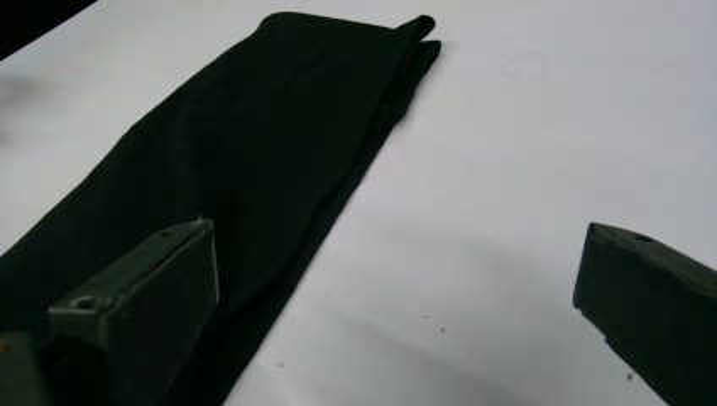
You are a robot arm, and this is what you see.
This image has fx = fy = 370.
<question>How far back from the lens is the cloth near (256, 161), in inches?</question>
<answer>~9.7 in</answer>
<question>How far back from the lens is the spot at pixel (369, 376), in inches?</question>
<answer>~5.9 in</answer>
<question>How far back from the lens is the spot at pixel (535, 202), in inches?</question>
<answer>~7.2 in</answer>
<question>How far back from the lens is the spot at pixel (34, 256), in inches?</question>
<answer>~9.3 in</answer>
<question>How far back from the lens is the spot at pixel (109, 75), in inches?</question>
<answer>~15.5 in</answer>
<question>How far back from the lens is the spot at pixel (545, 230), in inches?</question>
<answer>~6.8 in</answer>
